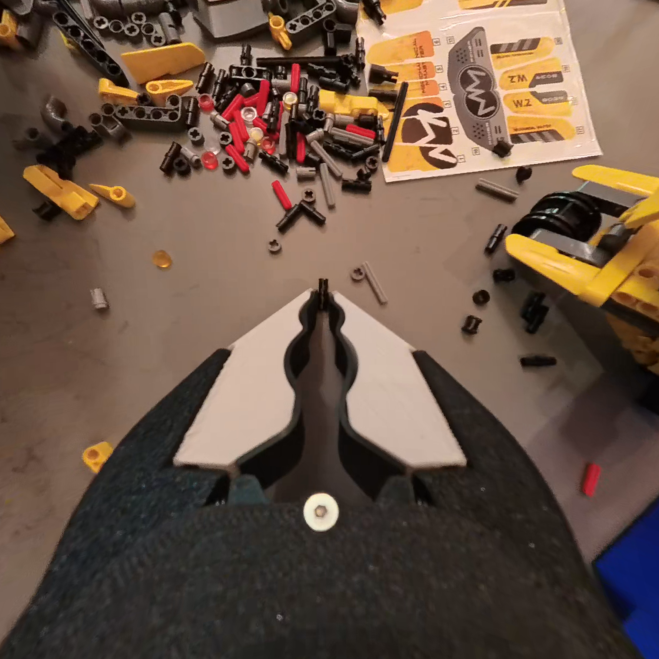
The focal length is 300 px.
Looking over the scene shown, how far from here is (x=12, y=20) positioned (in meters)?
0.148

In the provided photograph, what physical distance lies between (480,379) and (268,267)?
126 mm

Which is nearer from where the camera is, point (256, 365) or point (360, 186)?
point (256, 365)

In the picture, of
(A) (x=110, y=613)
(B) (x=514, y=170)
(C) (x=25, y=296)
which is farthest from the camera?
(B) (x=514, y=170)

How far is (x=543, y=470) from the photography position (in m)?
0.157

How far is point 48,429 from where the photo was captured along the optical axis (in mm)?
143

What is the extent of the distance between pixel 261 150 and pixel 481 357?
16.2cm

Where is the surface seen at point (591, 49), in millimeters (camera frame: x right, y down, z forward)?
(158, -169, 175)

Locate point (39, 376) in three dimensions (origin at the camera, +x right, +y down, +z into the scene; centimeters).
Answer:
(-13.9, 2.2, 14.4)

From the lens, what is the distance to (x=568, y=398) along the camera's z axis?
0.160 metres

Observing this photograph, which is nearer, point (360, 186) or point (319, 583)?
point (319, 583)

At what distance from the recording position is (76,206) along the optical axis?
143 mm

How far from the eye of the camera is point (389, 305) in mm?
158

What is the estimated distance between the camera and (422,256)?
0.161 meters

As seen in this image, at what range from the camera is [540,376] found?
160mm

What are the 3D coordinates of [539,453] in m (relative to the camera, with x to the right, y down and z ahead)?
(0.110, 0.064, 0.157)

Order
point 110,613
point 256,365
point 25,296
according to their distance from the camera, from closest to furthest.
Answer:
point 110,613
point 256,365
point 25,296

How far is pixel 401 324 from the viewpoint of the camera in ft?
0.517

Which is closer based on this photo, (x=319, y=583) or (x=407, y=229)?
(x=319, y=583)

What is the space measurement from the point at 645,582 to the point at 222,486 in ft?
0.627

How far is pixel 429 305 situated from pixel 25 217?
211 millimetres

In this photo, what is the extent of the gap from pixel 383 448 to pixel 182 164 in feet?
0.552
